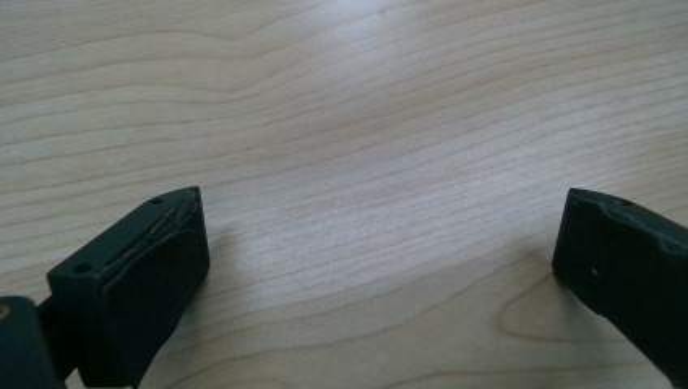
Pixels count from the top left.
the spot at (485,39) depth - 130 mm
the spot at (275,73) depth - 124 mm
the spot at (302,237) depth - 99 mm
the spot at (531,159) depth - 109 mm
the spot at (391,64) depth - 126 mm
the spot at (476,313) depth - 91 mm
